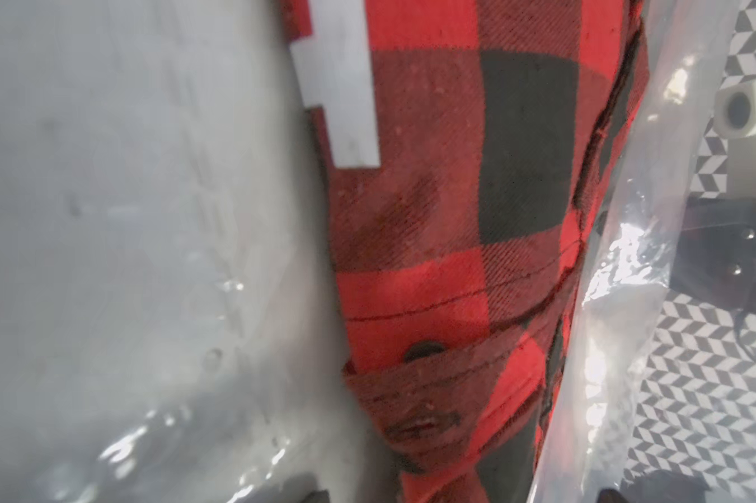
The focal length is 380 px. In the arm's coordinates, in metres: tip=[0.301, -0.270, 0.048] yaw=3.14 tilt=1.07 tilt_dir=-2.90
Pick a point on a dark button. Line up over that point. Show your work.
Dark button: pixel (421, 349)
Where the gripper would land: (402, 472)
Error right in the image: about -0.003 m
Error up in the image: about 0.036 m
Image right, in the arm's axes = (cos(yaw), sin(yaw)) = (cos(3.14), sin(3.14)) = (-1.000, 0.002)
Image up, in the arm's axes = (-sin(yaw), cos(yaw)) = (-0.002, -1.000)
Move = error right * image right + error up * image up = -0.003 * (-1.000, 0.002) + 0.036 * (-0.002, -1.000) = (0.003, -0.036) m
Goal = tip + move = (0.301, -0.270) + (0.003, -0.036) = (0.304, -0.306) m
Distance to move = sqrt(0.003^2 + (-0.036)^2) = 0.036 m
Lined up to begin with (within 0.02 m)? 0.036 >= 0.02, so no
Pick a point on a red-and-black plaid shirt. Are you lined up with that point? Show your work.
Red-and-black plaid shirt: pixel (507, 30)
Where the gripper would land: (402, 472)
Error right in the image: about 0.010 m
Error up in the image: about 0.096 m
Image right, in the arm's axes = (cos(yaw), sin(yaw)) = (cos(3.14), sin(3.14)) = (-1.000, 0.002)
Image up, in the arm's axes = (-sin(yaw), cos(yaw)) = (-0.002, -1.000)
Move = error right * image right + error up * image up = 0.010 * (-1.000, 0.002) + 0.096 * (-0.002, -1.000) = (-0.010, -0.096) m
Goal = tip + move = (0.301, -0.270) + (-0.010, -0.096) = (0.291, -0.366) m
Distance to move = sqrt((-0.010)^2 + (-0.096)^2) = 0.097 m
Lined up (within 0.02 m)? 0.097 >= 0.02, so no
